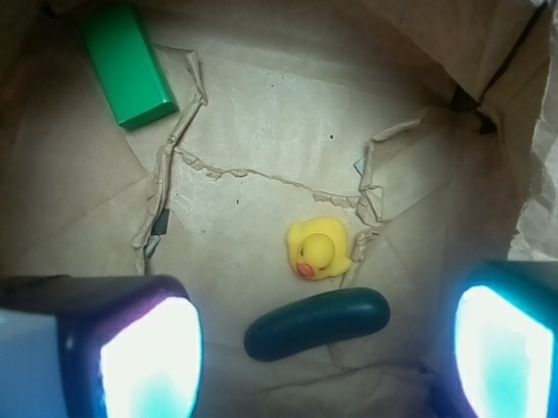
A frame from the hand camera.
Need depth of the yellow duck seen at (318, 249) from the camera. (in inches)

approximately 6.3 in

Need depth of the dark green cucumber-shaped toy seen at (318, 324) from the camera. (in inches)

approximately 6.2 in

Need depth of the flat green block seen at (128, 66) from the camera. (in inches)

approximately 6.7 in

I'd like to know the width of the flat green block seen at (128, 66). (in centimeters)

approximately 3.1 cm

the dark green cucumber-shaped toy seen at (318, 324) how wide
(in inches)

approximately 0.9 in

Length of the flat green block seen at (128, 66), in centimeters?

approximately 6.6 cm

